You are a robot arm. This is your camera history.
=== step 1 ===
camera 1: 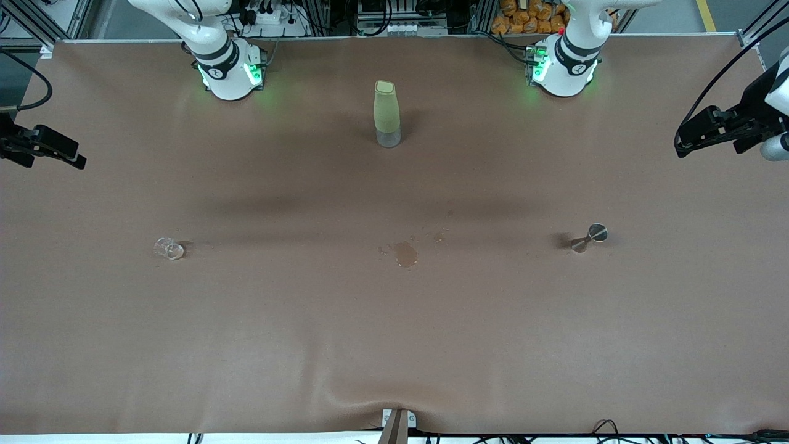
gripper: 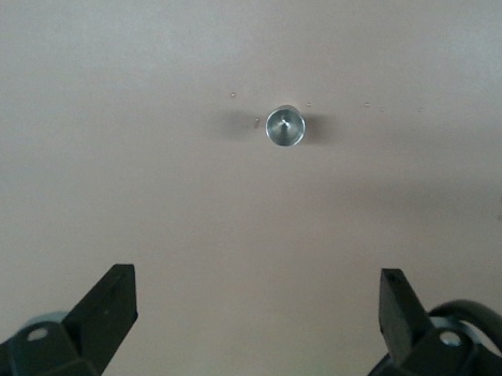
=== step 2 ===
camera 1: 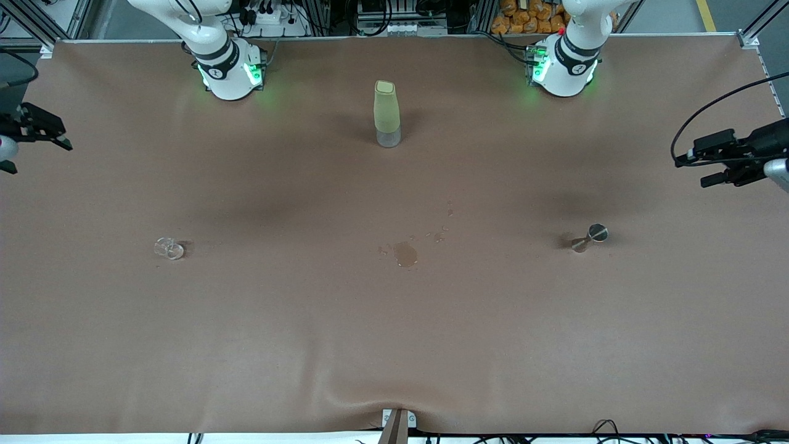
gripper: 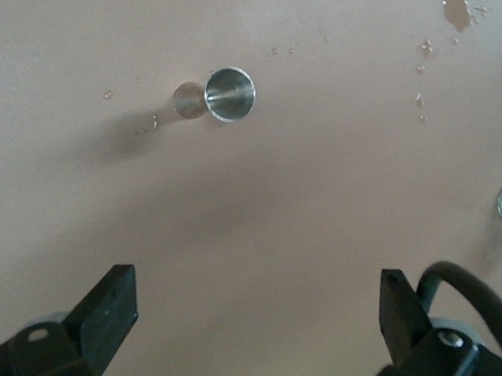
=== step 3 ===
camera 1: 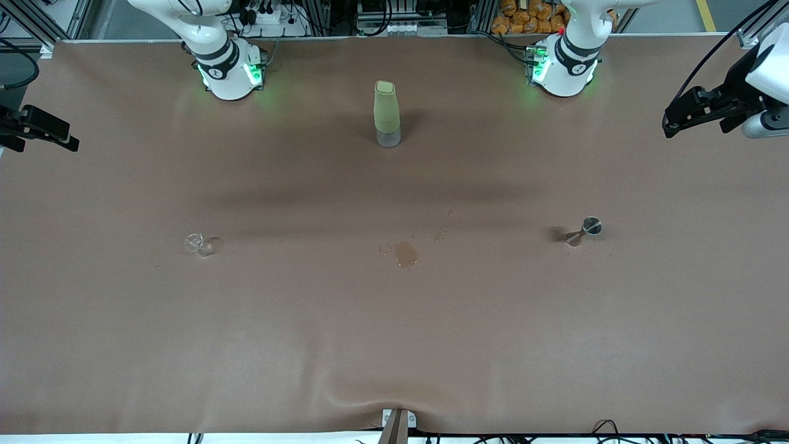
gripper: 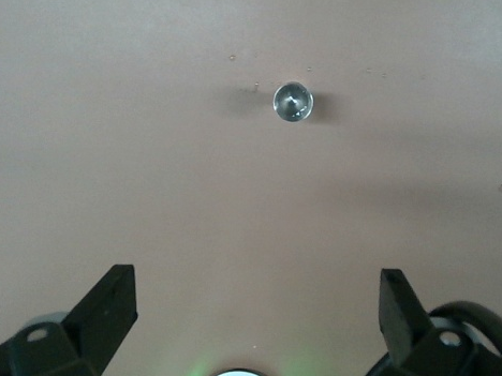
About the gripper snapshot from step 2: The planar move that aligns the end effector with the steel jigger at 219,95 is 4.9 centimetres to the left and 7.6 centimetres up.
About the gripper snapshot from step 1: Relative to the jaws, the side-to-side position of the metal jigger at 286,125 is 1.3 centimetres to the right.
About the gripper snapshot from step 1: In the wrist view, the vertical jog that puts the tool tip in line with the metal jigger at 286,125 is 3.8 centimetres up.
